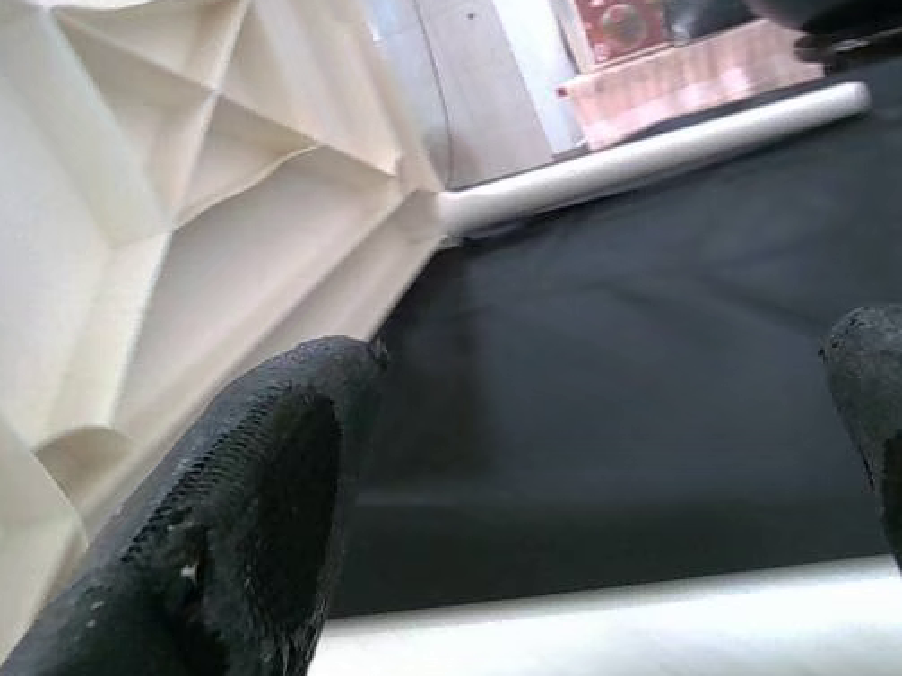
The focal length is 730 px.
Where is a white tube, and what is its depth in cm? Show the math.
Location: (542, 189)
Edges: (439, 217), (868, 100)
Span in the image = √((868 - 439)² + (217 - 100)²) = 445 px
Real span ≈ 36.6 cm
Depth = focal length · real span / span in the image = 730 · 36.6 / 445 = 60.0 cm
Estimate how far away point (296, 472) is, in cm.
7.3
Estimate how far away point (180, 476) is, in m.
0.07
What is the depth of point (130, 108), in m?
0.33
